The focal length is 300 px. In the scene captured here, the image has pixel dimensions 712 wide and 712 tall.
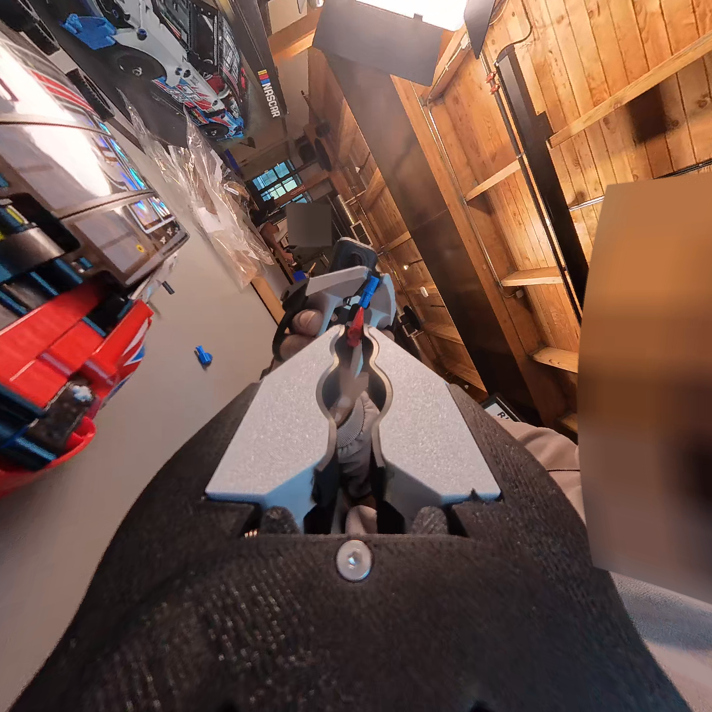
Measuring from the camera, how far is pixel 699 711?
0.154m

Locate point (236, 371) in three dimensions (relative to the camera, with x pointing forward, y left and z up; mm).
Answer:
(322, 128, -17)

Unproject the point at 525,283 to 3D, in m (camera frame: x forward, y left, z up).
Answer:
(3.608, -2.044, 0.876)

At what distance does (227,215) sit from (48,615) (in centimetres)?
55.3

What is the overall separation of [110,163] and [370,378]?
0.430ft

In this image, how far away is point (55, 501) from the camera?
0.102m

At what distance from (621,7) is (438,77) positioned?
5.389 ft

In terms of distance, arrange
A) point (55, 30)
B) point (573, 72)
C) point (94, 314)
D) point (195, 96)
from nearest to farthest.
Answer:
1. point (94, 314)
2. point (55, 30)
3. point (195, 96)
4. point (573, 72)

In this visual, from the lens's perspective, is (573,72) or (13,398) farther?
(573,72)

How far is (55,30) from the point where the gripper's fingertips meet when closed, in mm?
560

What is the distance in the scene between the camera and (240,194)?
2.196 ft

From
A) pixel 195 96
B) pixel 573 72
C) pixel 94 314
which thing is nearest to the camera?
pixel 94 314

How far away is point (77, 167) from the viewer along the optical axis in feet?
0.325

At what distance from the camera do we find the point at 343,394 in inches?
9.43

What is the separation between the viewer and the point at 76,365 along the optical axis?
8.1 cm

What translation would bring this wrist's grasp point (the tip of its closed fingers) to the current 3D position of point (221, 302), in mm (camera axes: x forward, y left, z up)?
(254, 183, 58)

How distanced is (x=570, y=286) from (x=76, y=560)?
3.575 m

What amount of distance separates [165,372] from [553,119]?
374.3 cm

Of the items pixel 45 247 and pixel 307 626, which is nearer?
pixel 307 626

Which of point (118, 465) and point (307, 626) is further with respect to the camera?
point (118, 465)

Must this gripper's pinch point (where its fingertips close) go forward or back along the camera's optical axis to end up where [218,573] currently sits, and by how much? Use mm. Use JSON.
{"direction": "back", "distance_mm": 104}

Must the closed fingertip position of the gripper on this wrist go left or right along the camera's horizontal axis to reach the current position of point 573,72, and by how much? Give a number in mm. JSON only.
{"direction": "right", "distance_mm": 1692}

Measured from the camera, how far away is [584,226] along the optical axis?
2.881 m

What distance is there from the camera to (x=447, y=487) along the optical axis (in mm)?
66

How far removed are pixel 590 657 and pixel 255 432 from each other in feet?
0.239

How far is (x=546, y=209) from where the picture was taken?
2623 mm

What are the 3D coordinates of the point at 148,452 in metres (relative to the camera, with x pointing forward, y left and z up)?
(0.152, 0.105, -0.049)
